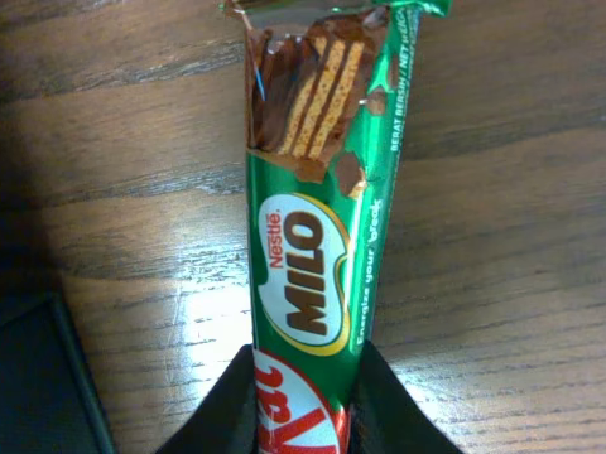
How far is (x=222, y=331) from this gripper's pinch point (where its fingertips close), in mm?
22

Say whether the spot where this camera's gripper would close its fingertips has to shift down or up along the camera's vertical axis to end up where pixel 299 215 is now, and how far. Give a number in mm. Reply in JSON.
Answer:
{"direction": "up", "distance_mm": 36}

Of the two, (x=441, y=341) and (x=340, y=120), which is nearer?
(x=340, y=120)

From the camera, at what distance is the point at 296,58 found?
2.40 inches

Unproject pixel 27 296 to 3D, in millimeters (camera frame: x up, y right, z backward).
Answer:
(-18, -71, -104)

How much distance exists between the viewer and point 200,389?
10.7 centimetres

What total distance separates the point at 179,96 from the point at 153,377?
0.237ft

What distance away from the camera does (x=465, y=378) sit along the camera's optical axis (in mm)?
95

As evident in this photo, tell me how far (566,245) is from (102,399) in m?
0.122

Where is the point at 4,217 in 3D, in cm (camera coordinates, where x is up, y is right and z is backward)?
(0.2, -7.5, -10.2)

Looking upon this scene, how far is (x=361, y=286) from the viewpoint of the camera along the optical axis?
6.8 cm

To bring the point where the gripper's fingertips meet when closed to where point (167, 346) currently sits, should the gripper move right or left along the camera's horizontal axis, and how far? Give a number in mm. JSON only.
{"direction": "left", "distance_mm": 34}

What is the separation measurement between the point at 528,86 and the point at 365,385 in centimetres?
6.3

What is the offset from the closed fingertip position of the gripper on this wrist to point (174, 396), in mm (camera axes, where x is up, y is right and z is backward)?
(-11, -33, -14)

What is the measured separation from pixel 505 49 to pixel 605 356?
6.9 cm

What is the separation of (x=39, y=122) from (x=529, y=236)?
0.365 feet

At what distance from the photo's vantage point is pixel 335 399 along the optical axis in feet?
0.232

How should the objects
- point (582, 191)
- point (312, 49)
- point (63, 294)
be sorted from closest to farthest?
point (312, 49) < point (582, 191) < point (63, 294)

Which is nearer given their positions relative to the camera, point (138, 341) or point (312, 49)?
point (312, 49)

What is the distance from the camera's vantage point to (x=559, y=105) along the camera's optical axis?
0.078m

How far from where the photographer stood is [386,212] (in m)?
0.069

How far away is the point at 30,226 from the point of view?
10.1cm

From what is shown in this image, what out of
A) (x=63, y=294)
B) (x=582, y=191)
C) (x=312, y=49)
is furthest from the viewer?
(x=63, y=294)

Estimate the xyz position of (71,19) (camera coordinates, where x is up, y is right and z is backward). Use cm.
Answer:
(4.4, -4.9, -8.6)

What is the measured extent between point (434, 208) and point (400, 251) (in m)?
0.012

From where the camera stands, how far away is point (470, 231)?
0.283ft

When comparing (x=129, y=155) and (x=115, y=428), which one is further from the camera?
(x=115, y=428)
